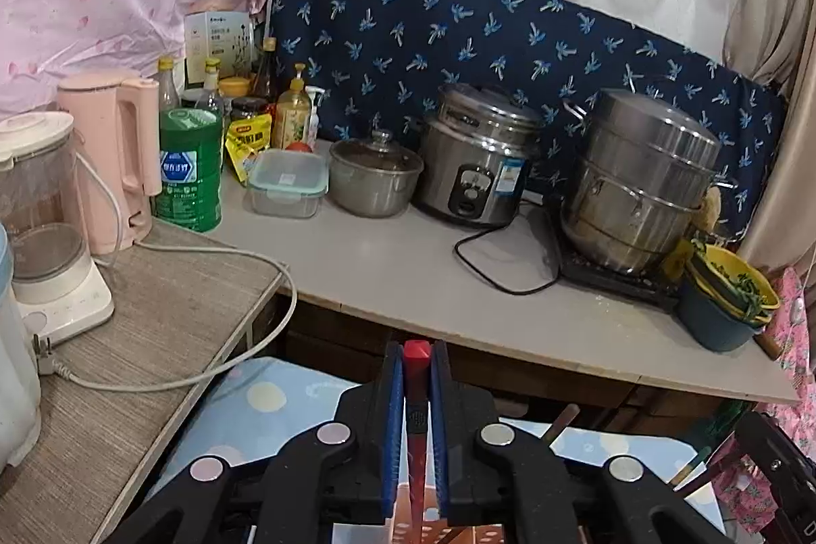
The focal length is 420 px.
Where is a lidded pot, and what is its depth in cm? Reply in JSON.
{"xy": [376, 168], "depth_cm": 73.8}
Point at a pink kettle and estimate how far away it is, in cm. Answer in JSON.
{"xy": [115, 165], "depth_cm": 43.7}
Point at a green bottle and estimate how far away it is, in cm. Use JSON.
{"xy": [189, 171], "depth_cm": 56.0}
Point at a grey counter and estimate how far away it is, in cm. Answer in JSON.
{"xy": [388, 273], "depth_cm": 66.5}
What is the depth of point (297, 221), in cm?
73.6
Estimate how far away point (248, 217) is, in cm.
71.1
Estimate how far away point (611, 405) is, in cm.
76.1
